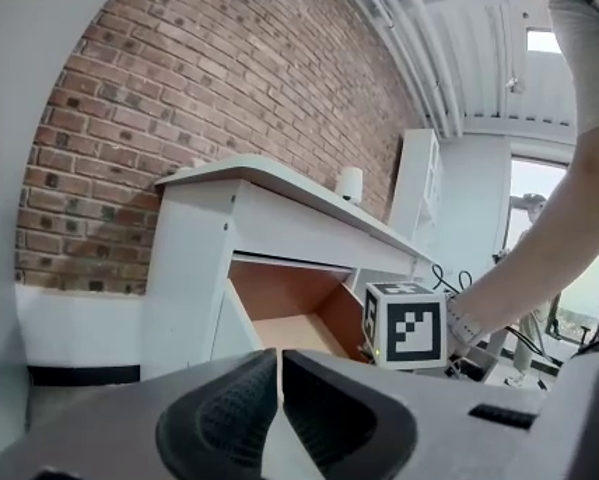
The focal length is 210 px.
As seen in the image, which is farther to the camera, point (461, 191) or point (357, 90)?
point (461, 191)

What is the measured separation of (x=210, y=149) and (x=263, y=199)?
591 mm

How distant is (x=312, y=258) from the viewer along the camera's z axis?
0.32 m

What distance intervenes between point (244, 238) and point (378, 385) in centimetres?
20.0

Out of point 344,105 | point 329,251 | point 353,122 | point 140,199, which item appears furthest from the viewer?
point 353,122

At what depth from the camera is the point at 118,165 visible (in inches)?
18.74

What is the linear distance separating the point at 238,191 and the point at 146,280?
24.56 inches

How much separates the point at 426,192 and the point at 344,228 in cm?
170.5

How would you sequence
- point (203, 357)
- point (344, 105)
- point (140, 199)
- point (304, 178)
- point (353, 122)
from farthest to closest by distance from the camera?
point (353, 122), point (344, 105), point (140, 199), point (203, 357), point (304, 178)

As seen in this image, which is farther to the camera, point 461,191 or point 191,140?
point 461,191

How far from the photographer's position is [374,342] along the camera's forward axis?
176 millimetres

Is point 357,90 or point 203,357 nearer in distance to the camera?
point 203,357

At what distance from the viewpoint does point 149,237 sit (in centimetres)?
58.6

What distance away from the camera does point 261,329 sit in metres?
0.34

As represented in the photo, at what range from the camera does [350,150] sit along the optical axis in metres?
1.30

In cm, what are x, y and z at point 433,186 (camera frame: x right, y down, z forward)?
(129.2, -51.4, 187.6)

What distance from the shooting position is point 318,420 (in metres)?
0.07

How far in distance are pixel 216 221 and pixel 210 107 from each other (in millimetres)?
637

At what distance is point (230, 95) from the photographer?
682 mm

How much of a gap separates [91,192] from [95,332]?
1.471 ft

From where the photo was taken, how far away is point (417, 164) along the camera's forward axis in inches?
66.36

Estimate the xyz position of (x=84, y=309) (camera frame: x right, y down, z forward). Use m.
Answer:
(-0.651, 0.212, 0.436)

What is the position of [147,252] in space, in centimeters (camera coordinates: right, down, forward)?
(-49.6, 3.8, 58.9)
